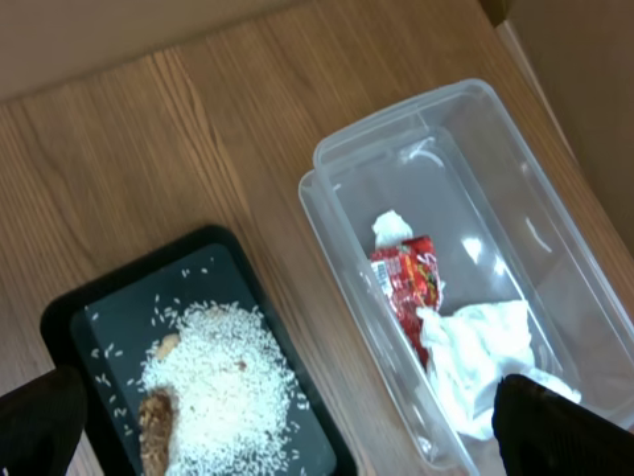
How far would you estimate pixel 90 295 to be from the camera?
0.387 metres

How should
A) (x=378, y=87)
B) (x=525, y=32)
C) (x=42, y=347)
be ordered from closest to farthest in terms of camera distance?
(x=42, y=347)
(x=378, y=87)
(x=525, y=32)

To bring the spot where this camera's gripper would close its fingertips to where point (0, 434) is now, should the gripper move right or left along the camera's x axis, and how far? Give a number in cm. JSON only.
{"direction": "left", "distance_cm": 4.4}

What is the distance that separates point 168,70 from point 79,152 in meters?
0.130

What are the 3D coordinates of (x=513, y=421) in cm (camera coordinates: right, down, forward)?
(4.0, 3.8, 9.0)

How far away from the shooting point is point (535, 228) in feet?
1.402

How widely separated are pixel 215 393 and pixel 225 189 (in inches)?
7.92

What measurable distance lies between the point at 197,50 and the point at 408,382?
412 mm

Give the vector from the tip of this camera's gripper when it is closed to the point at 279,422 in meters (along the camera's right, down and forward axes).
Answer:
(-0.029, 0.139, 0.306)

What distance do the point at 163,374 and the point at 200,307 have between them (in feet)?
0.229

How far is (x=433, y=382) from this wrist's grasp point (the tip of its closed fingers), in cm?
32.5

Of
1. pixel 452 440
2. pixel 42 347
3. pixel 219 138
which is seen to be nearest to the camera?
pixel 452 440

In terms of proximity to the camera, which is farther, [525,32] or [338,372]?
[525,32]

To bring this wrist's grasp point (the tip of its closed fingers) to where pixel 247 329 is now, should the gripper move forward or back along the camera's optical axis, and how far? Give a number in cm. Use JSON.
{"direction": "forward", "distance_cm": 31.9}

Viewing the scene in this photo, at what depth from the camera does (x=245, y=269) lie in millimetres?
428

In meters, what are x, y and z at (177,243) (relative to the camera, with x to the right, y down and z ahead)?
(-0.138, 0.006, 0.416)

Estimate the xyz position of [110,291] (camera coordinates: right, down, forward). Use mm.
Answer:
(-195, 51, 393)

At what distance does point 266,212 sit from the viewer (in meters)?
0.447

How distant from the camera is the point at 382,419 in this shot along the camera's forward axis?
0.423 metres

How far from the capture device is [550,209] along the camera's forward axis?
0.397 meters

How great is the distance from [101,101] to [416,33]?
0.377 meters

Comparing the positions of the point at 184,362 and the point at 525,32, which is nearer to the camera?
the point at 184,362

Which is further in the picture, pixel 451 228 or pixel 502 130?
pixel 451 228

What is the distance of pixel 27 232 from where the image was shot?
39.4 cm

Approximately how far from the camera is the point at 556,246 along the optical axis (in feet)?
1.347

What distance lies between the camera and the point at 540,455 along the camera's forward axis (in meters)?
0.082

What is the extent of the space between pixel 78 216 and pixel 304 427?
299 millimetres
